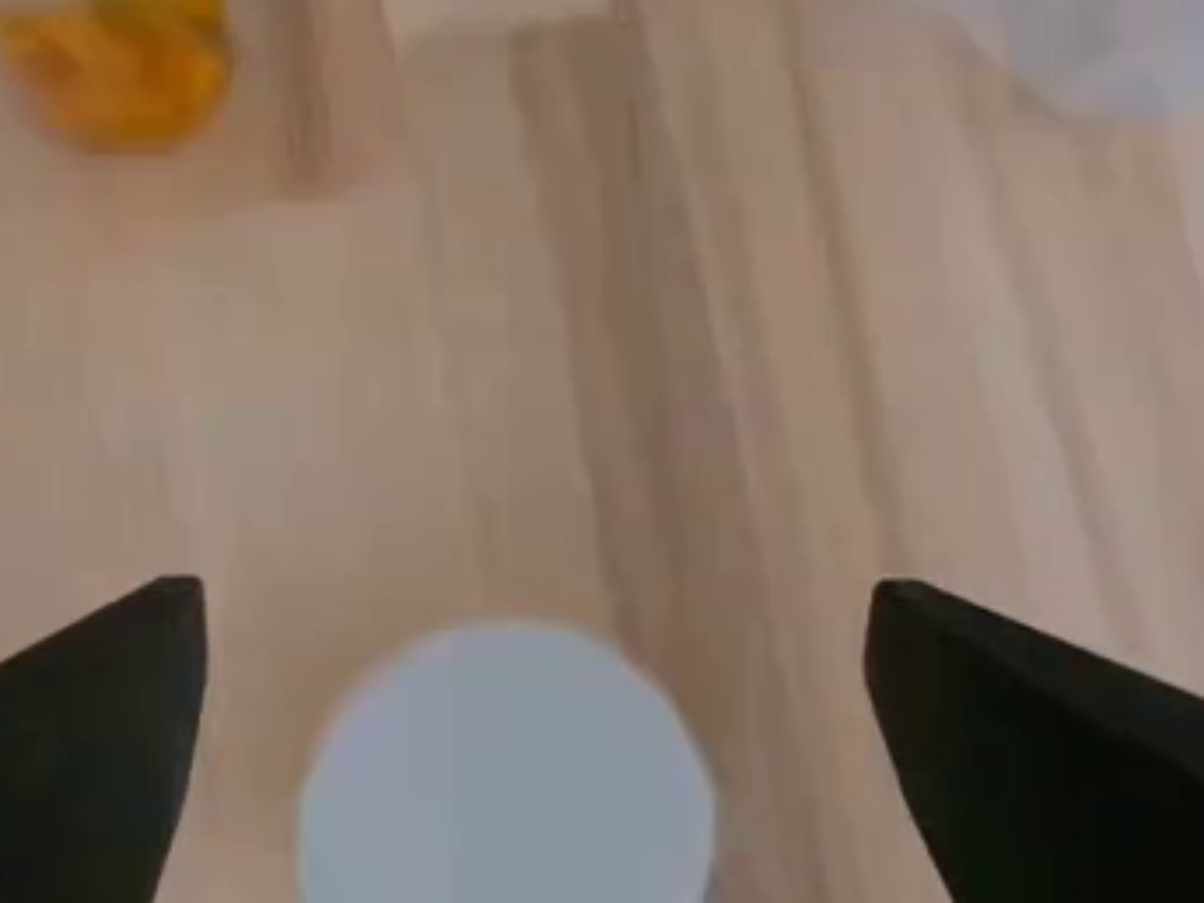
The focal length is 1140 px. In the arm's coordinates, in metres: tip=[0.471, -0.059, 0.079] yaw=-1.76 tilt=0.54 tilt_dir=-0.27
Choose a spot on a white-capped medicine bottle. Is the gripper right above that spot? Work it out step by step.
White-capped medicine bottle: pixel (505, 827)
Where the gripper would land: (535, 624)
Error right in the image ≈ -0.004 m
Error up in the image ≈ -0.021 m
Image right, in the arm's axes = (cos(yaw), sin(yaw)) = (cos(-1.76), sin(-1.76)) = (-0.188, -0.982)
Image up, in the arm's axes = (-sin(yaw), cos(yaw)) = (0.982, -0.188)
Move = error right * image right + error up * image up = -0.004 * (-0.188, -0.982) + (-0.021) * (0.982, -0.188) = (-0.020, 0.008) m
Target = tip + move = (0.471, -0.059) + (-0.020, 0.008) = (0.451, -0.051) m
Length of the move = sqrt((-0.020)^2 + 0.008^2) = 0.022 m
Lined up (within 0.02 m)? 0.022 >= 0.02, so no
